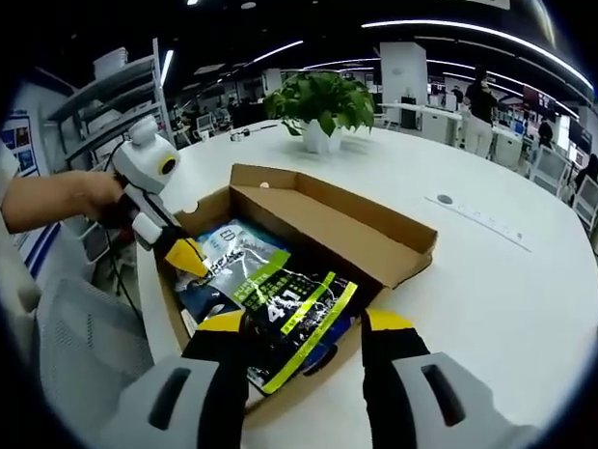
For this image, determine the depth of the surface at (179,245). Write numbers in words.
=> Eighteen centimetres
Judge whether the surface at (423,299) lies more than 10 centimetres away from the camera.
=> Yes
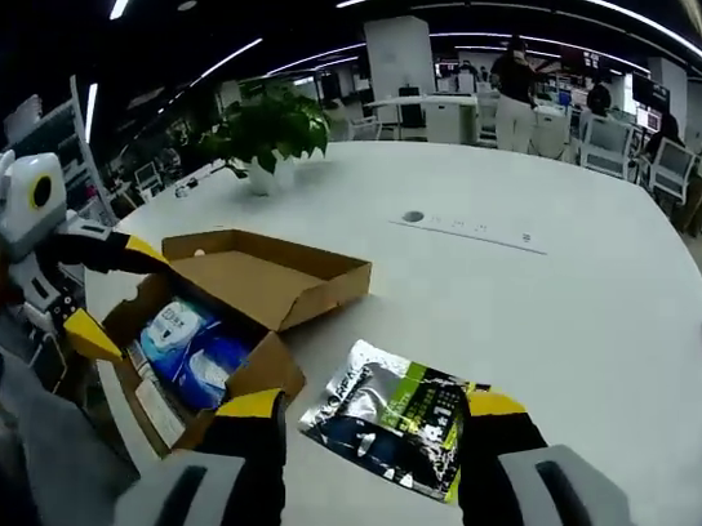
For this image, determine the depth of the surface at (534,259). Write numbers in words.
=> Thirty-five centimetres
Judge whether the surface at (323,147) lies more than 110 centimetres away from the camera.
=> No
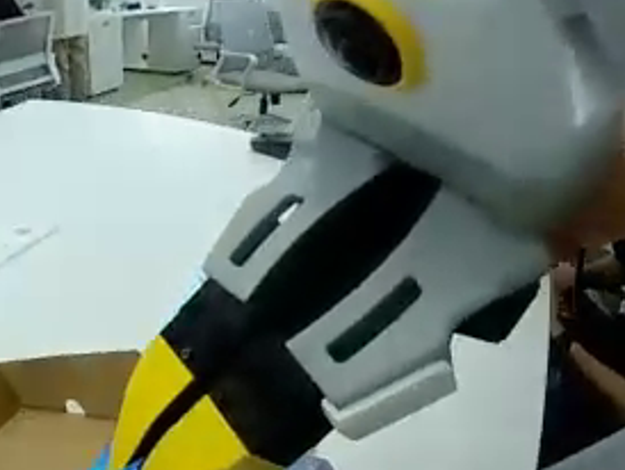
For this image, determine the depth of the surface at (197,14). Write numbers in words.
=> Four hundred twenty-six centimetres
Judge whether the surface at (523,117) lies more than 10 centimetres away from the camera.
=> No
